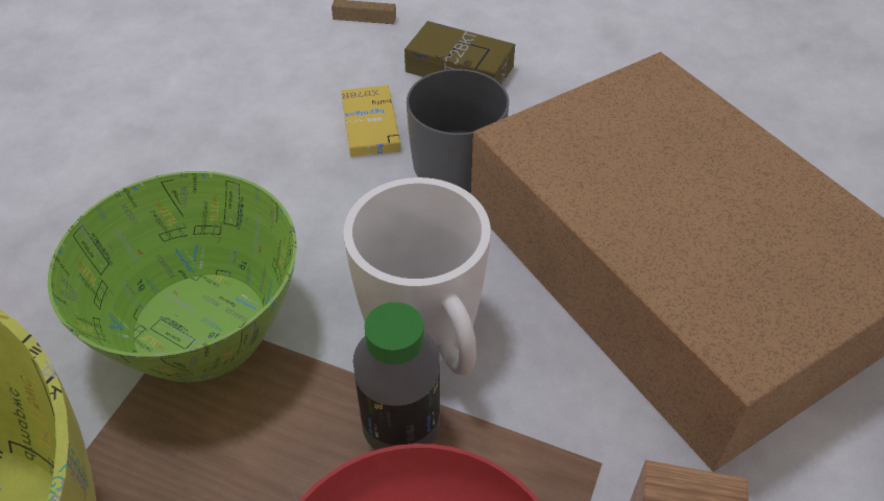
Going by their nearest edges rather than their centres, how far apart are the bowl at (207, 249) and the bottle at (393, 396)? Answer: 5.5 cm
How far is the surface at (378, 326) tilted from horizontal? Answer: 0°
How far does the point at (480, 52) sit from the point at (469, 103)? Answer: 7.4 cm
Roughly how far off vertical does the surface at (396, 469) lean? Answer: 24°
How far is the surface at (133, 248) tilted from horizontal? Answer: 67°
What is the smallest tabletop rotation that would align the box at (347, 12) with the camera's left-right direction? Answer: 8°
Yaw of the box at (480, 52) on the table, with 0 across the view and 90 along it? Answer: 25°
